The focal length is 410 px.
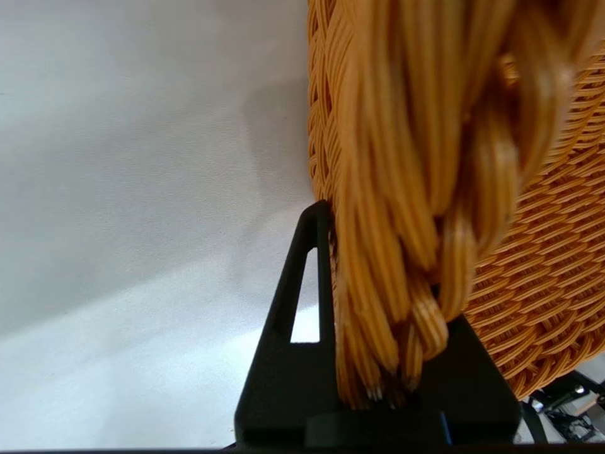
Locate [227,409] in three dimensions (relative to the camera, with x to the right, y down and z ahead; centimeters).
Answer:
(-4.9, 12.0, 26.6)

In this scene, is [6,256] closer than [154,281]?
Yes

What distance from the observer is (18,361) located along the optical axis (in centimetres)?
15.8

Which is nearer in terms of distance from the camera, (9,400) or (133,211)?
(133,211)

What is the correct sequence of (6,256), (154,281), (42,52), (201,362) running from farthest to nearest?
(201,362) > (154,281) > (6,256) > (42,52)

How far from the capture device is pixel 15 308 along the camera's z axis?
0.141 meters

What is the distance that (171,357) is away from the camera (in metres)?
0.198

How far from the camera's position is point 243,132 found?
131 mm

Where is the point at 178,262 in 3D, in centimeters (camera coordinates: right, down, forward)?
(-4.7, 1.4, 15.8)

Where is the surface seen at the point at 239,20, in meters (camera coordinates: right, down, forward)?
(-0.017, -0.054, 0.108)

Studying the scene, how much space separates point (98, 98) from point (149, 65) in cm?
1.5

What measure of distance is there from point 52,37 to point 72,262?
0.238 feet

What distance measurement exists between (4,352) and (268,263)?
102 millimetres

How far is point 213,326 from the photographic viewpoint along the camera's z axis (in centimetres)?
19.6

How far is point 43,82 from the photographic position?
0.326 ft

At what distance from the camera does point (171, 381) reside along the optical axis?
0.700ft

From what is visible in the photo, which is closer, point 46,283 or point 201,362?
point 46,283

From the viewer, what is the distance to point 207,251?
16.1cm

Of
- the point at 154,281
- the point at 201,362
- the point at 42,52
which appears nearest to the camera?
the point at 42,52

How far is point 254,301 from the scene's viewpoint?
0.643 ft

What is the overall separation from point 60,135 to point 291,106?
0.215 feet

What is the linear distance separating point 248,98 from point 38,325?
11.1 cm
